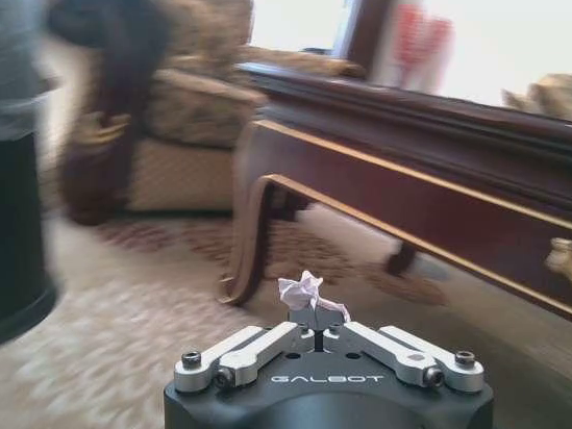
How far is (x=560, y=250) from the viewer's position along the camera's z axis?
437 millimetres

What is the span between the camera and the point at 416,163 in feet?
1.830

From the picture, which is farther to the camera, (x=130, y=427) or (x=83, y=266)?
(x=83, y=266)

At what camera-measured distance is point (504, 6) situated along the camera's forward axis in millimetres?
2183

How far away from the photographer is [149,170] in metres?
1.162

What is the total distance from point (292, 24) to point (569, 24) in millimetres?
1606

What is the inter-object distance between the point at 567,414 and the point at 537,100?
1131 millimetres

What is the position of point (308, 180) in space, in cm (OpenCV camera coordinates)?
(4.0, -5.8, 70.7)

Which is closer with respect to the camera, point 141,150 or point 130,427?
point 130,427

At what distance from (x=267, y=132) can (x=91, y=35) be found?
1.726 ft

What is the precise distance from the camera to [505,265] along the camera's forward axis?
0.480 metres

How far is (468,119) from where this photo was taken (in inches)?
19.07

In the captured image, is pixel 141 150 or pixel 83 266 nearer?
pixel 83 266

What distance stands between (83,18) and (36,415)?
826 mm

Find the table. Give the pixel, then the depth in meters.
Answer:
[465,170], 0.511 meters

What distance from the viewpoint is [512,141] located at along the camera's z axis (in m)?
0.457

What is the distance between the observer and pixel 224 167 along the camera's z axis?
4.298ft

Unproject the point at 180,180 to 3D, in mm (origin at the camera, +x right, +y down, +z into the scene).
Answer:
(-318, -102, 1238)
